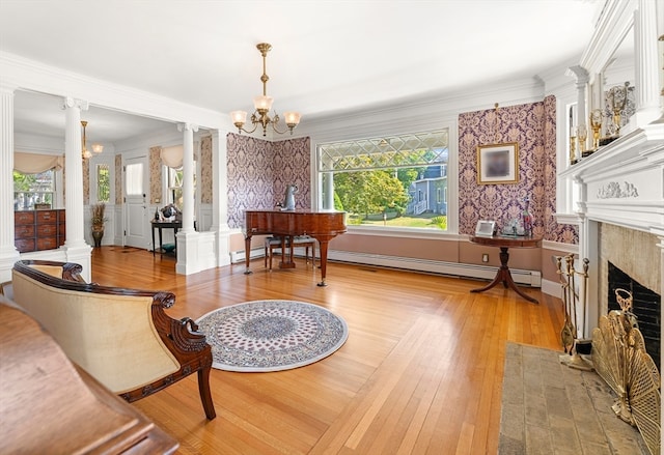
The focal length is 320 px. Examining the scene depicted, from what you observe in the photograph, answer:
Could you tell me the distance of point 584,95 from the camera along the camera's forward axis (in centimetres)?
240

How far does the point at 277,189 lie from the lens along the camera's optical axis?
20.8ft

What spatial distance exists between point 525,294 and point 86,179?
30.2 feet

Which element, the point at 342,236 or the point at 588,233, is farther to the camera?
the point at 342,236

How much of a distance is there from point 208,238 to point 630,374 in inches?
201

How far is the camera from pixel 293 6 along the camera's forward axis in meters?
2.38

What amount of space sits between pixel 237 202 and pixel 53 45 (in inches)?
123

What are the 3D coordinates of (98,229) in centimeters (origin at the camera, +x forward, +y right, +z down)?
(748, -553, 5)

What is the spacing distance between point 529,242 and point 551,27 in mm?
2027

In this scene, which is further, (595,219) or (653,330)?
(595,219)

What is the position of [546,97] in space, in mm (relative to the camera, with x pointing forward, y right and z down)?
(3791, 2567, -1554)

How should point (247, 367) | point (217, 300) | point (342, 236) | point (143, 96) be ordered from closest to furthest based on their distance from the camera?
point (247, 367) < point (217, 300) < point (143, 96) < point (342, 236)

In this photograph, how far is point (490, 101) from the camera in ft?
13.8

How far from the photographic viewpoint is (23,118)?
17.7ft

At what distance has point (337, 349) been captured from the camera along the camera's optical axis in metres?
2.41

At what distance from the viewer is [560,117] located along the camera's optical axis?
141 inches

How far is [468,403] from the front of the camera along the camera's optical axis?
1.77 m

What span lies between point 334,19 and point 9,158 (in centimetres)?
343

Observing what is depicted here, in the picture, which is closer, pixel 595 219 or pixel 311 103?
pixel 595 219

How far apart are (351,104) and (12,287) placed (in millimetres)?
4299

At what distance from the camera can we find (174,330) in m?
1.51

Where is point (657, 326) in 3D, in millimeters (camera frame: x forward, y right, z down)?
(1785, 1835, 562)

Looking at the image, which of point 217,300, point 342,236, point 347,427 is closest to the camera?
point 347,427
